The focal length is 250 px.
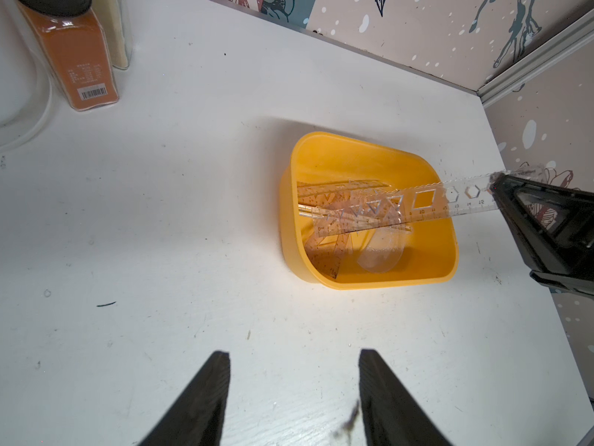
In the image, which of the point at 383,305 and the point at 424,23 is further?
the point at 424,23

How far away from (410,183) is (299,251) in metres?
0.241

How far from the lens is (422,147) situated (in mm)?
484

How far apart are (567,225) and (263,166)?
28.5 cm

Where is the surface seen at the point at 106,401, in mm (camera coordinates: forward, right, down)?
(197, -149, 131)

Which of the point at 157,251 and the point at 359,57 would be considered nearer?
the point at 157,251

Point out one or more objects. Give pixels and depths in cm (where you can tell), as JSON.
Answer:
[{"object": "yellow storage box", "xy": [360, 145], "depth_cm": 31.2}, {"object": "long clear stencil ruler", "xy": [421, 203]}, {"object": "semicircular protractor", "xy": [380, 253], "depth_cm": 35.4}]

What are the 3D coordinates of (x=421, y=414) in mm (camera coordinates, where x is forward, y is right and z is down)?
(65, 32, 46)

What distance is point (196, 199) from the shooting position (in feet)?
0.878

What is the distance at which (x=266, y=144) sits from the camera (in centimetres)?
32.5

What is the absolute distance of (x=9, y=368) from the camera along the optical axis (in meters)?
0.179

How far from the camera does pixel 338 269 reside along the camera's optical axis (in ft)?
1.045

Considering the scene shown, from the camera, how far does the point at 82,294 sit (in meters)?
0.207

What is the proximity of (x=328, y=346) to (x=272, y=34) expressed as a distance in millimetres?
423

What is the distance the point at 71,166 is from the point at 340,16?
0.464m

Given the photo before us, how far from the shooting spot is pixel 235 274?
0.872 feet

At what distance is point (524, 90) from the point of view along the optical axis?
2.107ft

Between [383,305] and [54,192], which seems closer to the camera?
[54,192]
